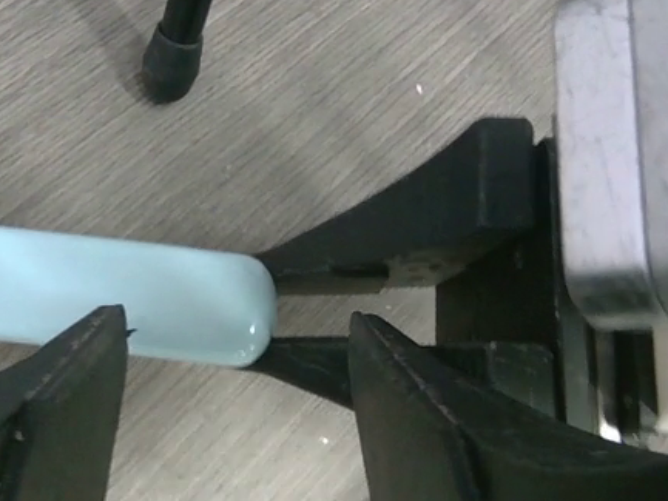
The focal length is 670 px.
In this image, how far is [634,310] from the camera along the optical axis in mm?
76

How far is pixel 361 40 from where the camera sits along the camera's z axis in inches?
10.62

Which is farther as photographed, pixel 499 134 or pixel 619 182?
pixel 499 134

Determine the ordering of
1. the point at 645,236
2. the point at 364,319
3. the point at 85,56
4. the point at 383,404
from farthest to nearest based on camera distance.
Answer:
the point at 85,56, the point at 364,319, the point at 383,404, the point at 645,236

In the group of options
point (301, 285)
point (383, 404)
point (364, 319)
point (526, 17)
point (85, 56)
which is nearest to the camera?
point (383, 404)

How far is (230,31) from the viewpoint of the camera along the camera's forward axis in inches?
9.53

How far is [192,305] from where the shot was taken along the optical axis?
0.170m

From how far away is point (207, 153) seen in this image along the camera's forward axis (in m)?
0.233

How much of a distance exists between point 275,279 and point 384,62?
0.421 feet

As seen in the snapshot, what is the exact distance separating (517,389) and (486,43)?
8.51 inches

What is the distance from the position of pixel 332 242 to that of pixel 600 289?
0.098 meters

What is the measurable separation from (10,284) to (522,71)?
24.1cm

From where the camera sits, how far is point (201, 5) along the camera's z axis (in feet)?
0.641

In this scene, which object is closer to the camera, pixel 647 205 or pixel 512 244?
pixel 647 205

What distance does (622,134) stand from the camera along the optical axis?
2.94 inches

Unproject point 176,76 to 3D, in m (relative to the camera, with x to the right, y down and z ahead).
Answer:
(-0.051, -0.056, 0.210)

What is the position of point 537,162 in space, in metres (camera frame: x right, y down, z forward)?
(0.037, -0.017, 0.130)

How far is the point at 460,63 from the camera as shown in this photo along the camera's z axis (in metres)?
0.293

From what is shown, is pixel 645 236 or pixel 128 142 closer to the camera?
pixel 645 236

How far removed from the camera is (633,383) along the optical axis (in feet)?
0.408

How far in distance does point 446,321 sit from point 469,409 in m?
0.104

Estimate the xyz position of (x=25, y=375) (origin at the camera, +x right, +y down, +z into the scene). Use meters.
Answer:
(-0.047, 0.019, 0.096)

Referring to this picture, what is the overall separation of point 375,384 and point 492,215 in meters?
0.038
